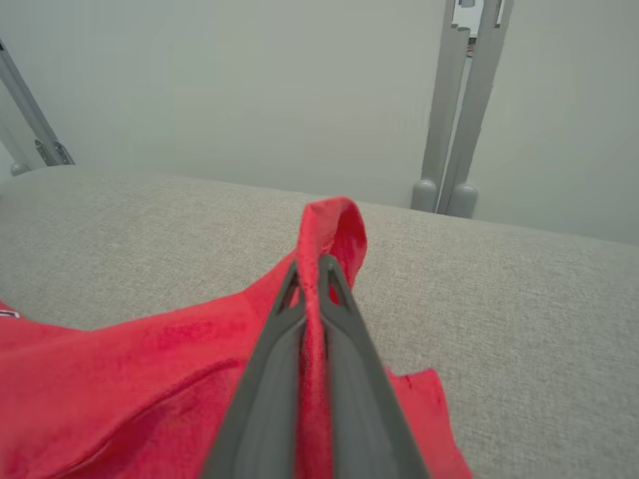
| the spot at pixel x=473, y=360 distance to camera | 7.5 inches |
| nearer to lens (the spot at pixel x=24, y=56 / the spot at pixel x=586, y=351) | the spot at pixel x=586, y=351 |
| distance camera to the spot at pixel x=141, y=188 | 15.0 inches |
